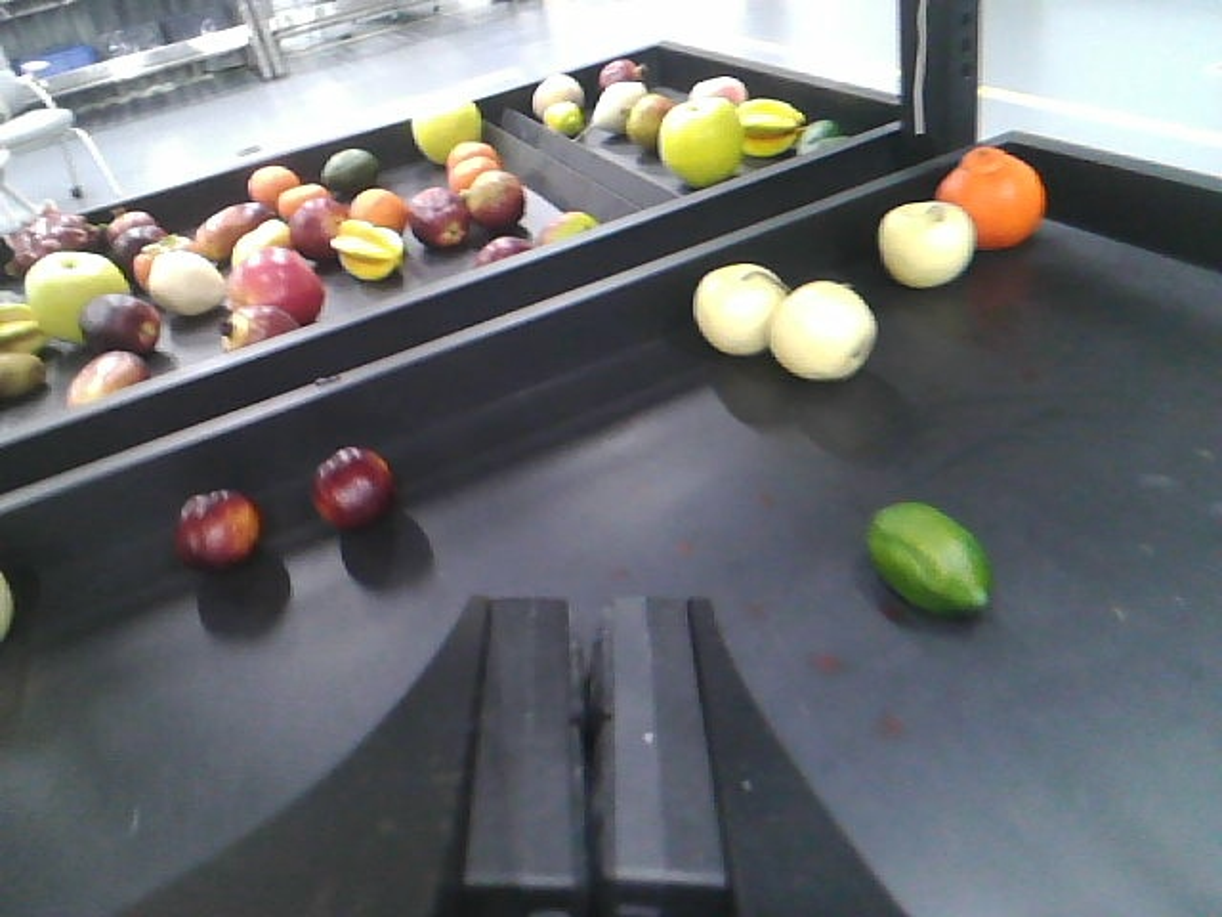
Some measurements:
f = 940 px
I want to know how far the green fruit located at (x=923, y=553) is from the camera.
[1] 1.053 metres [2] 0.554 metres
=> [2] 0.554 metres
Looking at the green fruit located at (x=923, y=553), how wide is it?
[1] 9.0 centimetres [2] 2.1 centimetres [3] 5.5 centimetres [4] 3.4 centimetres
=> [3] 5.5 centimetres
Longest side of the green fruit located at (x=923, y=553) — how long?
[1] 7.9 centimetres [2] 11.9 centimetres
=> [1] 7.9 centimetres
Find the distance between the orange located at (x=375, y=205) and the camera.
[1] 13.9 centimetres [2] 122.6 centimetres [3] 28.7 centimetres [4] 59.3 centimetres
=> [2] 122.6 centimetres
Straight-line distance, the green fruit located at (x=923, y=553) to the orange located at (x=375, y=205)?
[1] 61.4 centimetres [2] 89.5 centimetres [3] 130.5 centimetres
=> [2] 89.5 centimetres
